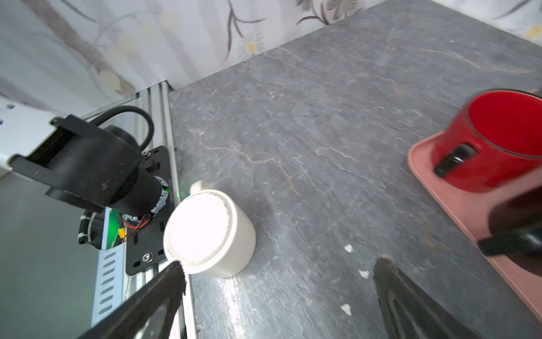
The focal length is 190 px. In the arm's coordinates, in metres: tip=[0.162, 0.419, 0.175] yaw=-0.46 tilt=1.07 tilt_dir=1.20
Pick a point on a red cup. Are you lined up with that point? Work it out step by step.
Red cup: at (488, 149)
Going straight down, the gripper lands at: (299, 289)
Offset right in the image: about 0.201 m
Offset up in the image: about 0.103 m
Image right, in the arm's axes = (cos(yaw), sin(yaw)) = (cos(-0.46), sin(-0.46)) = (0.896, -0.444)
Image up, in the arm's axes = (-sin(yaw), cos(yaw)) = (0.444, 0.896)
Move = offset right * image right + offset up * image up = 0.201 * (0.896, -0.444) + 0.103 * (0.444, 0.896) = (0.226, 0.003) m
New position = tip + move = (0.162, 0.419) + (0.226, 0.003) = (0.388, 0.422) m
Distance to move = sqrt(0.226^2 + 0.003^2) = 0.226 m
Lined up (within 0.02 m)? 0.226 >= 0.02, so no
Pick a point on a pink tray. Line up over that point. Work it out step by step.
Pink tray: at (467, 207)
Going straight down, the gripper lands at: (299, 289)
Offset right in the image: about 0.216 m
Offset up in the image: about 0.077 m
Image right, in the arm's axes = (cos(yaw), sin(yaw)) = (cos(-0.46), sin(-0.46)) = (0.896, -0.444)
Image up, in the arm's axes = (-sin(yaw), cos(yaw)) = (0.444, 0.896)
Move = offset right * image right + offset up * image up = 0.216 * (0.896, -0.444) + 0.077 * (0.444, 0.896) = (0.228, -0.027) m
New position = tip + move = (0.162, 0.419) + (0.228, -0.027) = (0.390, 0.392) m
Distance to move = sqrt(0.228^2 + (-0.027)^2) = 0.230 m
Lined up before the move (within 0.02 m)? 0.230 >= 0.02, so no
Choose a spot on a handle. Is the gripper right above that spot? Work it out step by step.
Handle: at (465, 151)
Going straight down, the gripper lands at: (299, 289)
Offset right in the image: about 0.182 m
Offset up in the image: about 0.105 m
Image right, in the arm's axes = (cos(yaw), sin(yaw)) = (cos(-0.46), sin(-0.46)) = (0.896, -0.444)
Image up, in the arm's axes = (-sin(yaw), cos(yaw)) = (0.444, 0.896)
Move = offset right * image right + offset up * image up = 0.182 * (0.896, -0.444) + 0.105 * (0.444, 0.896) = (0.210, 0.013) m
New position = tip + move = (0.162, 0.419) + (0.210, 0.013) = (0.372, 0.432) m
Distance to move = sqrt(0.210^2 + 0.013^2) = 0.210 m
Lined up (within 0.02 m)? 0.210 >= 0.02, so no
